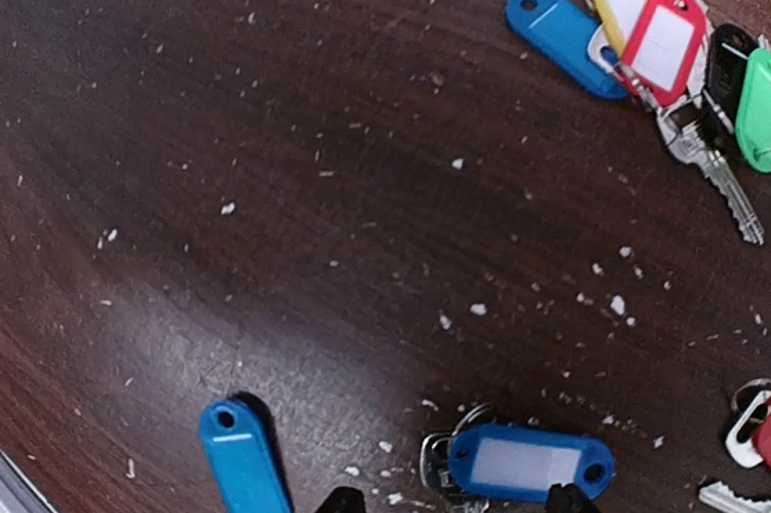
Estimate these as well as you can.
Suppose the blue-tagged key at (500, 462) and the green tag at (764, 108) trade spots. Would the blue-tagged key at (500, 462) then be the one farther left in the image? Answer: No.
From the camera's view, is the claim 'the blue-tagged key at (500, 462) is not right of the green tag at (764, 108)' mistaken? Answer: No.
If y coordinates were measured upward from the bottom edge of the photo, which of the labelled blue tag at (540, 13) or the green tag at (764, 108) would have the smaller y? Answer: The green tag.
